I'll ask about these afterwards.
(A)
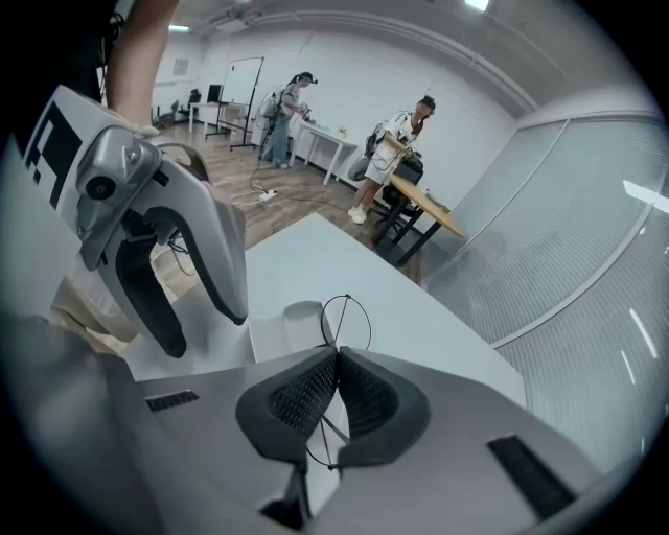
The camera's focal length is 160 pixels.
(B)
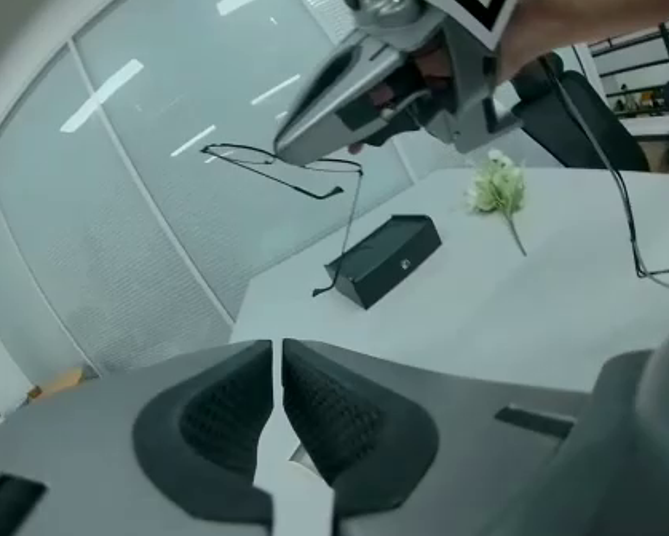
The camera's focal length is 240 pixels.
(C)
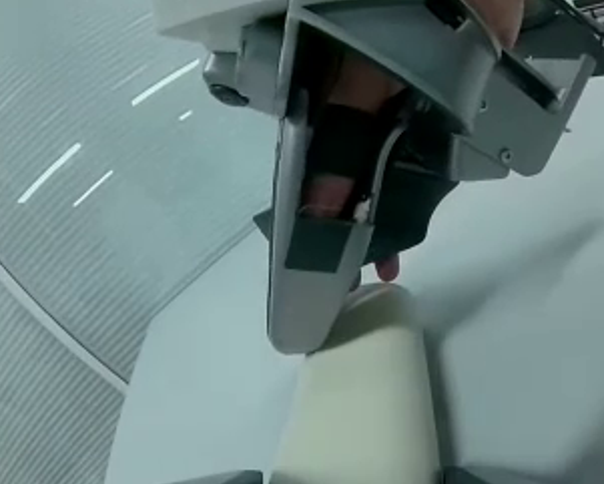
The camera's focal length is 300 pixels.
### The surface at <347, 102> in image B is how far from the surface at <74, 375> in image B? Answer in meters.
About 1.93 metres

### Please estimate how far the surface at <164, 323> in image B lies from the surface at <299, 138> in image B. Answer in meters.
About 1.37 metres

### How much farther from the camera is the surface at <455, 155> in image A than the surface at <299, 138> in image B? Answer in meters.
1.62 metres

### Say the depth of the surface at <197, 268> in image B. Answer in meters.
About 1.04 metres

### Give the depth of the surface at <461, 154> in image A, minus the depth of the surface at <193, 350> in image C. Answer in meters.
1.31 metres

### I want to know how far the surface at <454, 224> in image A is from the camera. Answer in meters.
About 1.37 metres

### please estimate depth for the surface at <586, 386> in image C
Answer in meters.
About 0.08 metres

